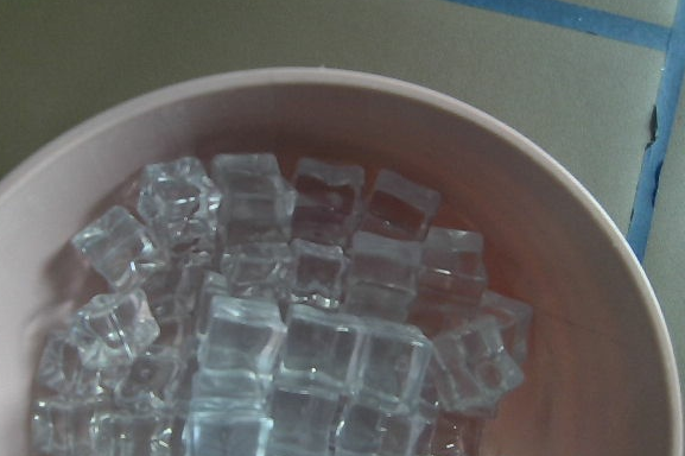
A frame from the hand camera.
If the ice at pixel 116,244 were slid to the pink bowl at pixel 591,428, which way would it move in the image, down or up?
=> Down
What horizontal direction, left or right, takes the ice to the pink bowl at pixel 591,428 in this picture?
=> Right
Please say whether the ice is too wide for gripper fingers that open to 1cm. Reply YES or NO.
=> YES
